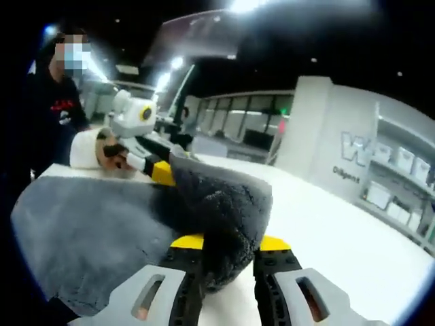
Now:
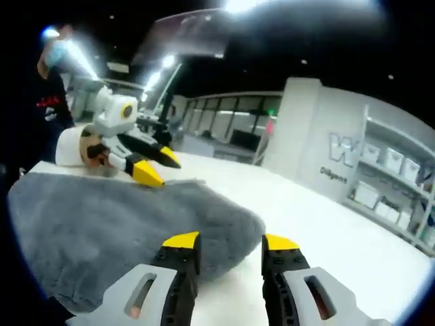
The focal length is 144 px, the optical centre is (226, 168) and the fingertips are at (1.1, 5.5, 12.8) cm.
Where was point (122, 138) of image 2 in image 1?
[140, 140]
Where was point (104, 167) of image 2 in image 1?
[120, 170]
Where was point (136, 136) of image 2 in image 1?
[153, 139]
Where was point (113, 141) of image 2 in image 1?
[131, 142]
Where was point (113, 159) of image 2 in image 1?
[132, 159]
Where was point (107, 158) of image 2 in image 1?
[124, 159]
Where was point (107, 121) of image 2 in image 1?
[126, 122]
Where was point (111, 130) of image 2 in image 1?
[129, 131]
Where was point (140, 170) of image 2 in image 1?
[160, 169]
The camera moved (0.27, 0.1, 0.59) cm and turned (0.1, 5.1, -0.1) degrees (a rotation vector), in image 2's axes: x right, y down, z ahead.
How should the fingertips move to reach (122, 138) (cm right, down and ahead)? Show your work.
Match in image 1: (140, 140)
Lens distortion: too large to triangulate
Estimated depth ≈ 20.5 cm
Right of the camera ≈ -18.7 cm
Down from the camera ≈ -5.4 cm
From the fingertips = (right, down, depth) - fingertips = (-18.7, -5.4, 20.5) - (1.1, 5.5, 12.8) = (-19.8, -10.9, 7.7) cm
Between the fingers? no
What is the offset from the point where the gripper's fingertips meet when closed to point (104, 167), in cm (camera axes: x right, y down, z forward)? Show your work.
Match in image 1: (120, 170)
Lens distortion: too large to triangulate
Estimated depth ≈ 19.6 cm
Right of the camera ≈ -22.6 cm
Down from the camera ≈ -0.2 cm
From the fingertips = (right, down, depth) - fingertips = (-22.6, -0.2, 19.6) - (1.1, 5.5, 12.8) = (-23.7, -5.7, 6.8) cm
Between the fingers? no
